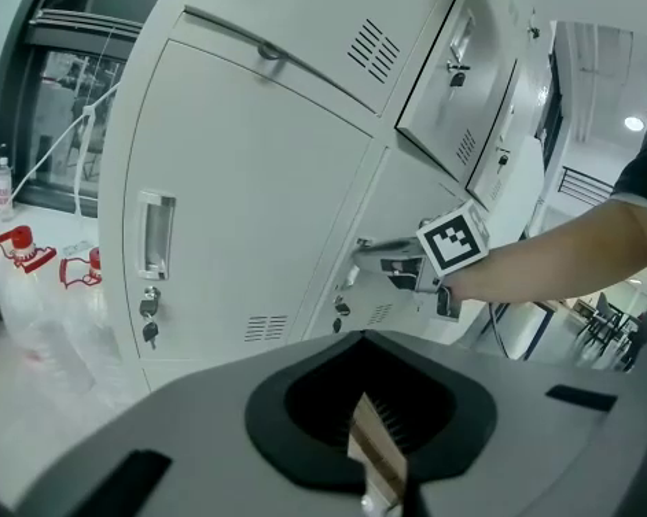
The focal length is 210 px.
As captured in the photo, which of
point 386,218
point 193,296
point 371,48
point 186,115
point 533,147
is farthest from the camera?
point 533,147

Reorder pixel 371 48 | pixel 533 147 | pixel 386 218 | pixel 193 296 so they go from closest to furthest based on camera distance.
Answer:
1. pixel 371 48
2. pixel 193 296
3. pixel 386 218
4. pixel 533 147

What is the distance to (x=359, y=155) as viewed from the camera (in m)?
0.261

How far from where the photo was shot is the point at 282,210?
259mm

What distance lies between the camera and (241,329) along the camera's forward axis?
337 mm

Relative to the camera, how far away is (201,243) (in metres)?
0.234

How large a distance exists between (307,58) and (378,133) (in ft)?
0.449

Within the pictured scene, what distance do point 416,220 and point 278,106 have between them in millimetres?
329

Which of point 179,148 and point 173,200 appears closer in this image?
point 179,148

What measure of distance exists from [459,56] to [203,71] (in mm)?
375

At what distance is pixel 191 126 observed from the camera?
0.539 feet

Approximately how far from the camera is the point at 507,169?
481mm

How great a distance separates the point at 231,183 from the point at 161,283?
0.154 meters

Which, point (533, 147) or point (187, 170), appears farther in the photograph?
point (533, 147)

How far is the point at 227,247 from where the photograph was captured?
253 mm

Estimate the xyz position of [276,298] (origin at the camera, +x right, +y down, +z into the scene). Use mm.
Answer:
(-75, 64, 335)

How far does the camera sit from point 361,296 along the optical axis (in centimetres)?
44.0

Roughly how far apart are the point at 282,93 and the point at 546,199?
605.9cm

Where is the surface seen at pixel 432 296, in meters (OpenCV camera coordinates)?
(0.151, 0.057, 0.268)

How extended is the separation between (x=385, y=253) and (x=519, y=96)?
24.59 inches

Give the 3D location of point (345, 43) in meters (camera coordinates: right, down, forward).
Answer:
(0.017, -0.245, 0.166)

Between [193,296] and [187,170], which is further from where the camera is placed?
[193,296]

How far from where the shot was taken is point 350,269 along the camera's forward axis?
0.374 m
